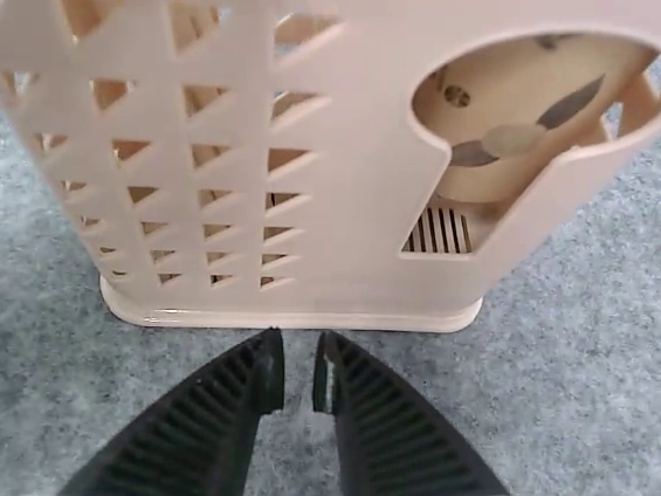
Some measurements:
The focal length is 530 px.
Relative to the camera, the basket wall at (233,156) sits at a depth of 110 millimetres.
The camera depth at pixel (96,167) is 114 millimetres.
Seen from the camera, of pixel (632,205) and pixel (214,236) the further one is pixel (632,205).
The camera sees pixel (618,428) at a depth of 189 millimetres.
The depth offset of pixel (617,250) relative to pixel (466,112) is 122 millimetres.
